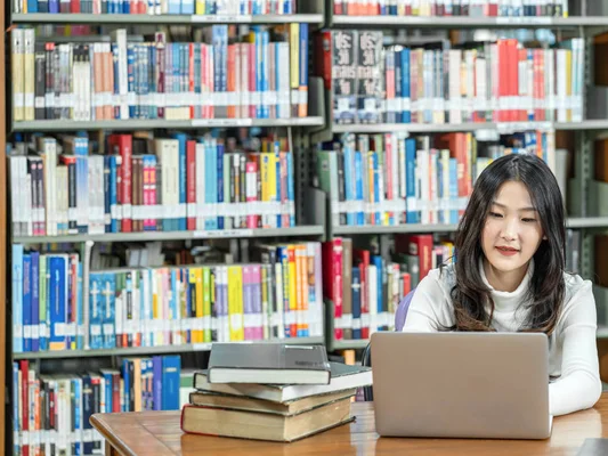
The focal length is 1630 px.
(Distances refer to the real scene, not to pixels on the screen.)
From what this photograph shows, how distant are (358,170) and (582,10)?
1122 mm

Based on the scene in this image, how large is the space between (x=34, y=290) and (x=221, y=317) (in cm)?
64

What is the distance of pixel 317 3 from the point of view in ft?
18.2

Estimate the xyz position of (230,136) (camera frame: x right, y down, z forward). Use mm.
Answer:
(-260, -327, 5810)

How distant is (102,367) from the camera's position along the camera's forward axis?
226 inches

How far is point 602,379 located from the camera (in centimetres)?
610

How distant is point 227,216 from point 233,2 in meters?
0.71

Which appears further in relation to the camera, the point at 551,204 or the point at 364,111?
the point at 364,111

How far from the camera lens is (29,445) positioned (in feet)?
17.6

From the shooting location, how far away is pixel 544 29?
19.7 ft

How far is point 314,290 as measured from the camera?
5.57 meters

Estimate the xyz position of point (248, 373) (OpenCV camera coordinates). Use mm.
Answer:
(-101, 262, 2940)

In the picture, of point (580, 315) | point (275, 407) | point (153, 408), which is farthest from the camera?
point (153, 408)

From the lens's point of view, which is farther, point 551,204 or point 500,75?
point 500,75

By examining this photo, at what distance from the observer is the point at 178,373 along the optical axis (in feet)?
18.1

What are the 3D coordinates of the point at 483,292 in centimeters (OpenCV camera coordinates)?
(39, 14, 359)

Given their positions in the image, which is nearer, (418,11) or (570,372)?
(570,372)

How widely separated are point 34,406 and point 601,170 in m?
2.24

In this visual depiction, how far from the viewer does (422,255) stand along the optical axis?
5686 mm

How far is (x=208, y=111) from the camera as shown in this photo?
5411 millimetres

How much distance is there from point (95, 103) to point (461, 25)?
1314 mm

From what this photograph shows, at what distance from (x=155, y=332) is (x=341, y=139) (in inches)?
36.6

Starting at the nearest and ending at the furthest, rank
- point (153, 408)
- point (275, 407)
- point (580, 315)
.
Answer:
point (275, 407) → point (580, 315) → point (153, 408)
